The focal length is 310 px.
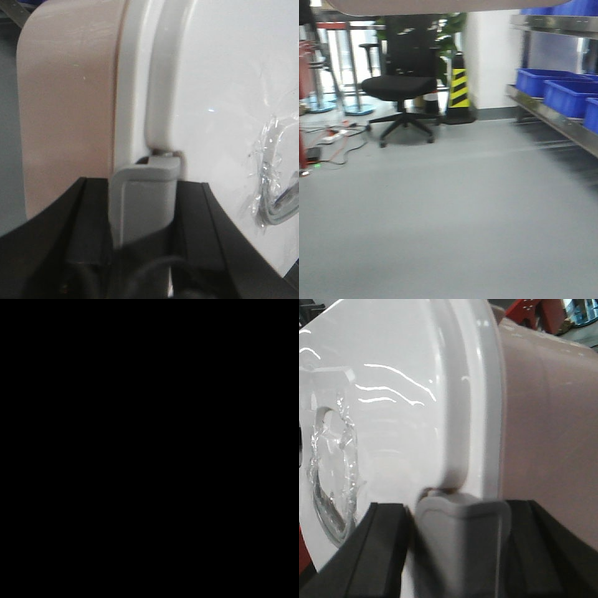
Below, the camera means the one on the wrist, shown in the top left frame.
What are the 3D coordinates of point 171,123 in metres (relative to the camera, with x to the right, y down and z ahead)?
(0.007, -0.009, 0.105)

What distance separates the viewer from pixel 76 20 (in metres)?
0.11

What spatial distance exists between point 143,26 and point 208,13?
0.081 feet

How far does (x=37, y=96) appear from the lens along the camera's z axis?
128 millimetres

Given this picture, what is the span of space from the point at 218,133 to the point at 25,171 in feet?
0.30

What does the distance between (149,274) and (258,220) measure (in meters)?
0.12

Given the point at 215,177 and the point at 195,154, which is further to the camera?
the point at 215,177

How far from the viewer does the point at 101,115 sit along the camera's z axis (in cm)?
10.8

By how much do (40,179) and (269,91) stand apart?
11.8cm

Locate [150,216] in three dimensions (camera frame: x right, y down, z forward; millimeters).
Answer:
(0, 20, 95)

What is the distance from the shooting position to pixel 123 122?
0.10 metres

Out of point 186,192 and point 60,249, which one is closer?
point 60,249

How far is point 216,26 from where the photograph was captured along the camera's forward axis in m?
0.11

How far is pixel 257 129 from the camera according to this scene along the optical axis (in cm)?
15.9

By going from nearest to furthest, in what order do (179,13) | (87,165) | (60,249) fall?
1. (60,249)
2. (179,13)
3. (87,165)

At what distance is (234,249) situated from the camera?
7.7cm

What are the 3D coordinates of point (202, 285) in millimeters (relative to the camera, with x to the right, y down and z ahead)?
(12, 31, 74)

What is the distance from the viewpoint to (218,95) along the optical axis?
0.12 m

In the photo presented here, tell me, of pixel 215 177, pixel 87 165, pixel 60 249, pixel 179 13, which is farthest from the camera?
pixel 215 177

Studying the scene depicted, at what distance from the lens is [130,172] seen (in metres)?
0.10

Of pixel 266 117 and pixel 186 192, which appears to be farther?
pixel 266 117

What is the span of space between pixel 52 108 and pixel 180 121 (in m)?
0.05

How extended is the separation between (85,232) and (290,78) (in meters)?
0.14
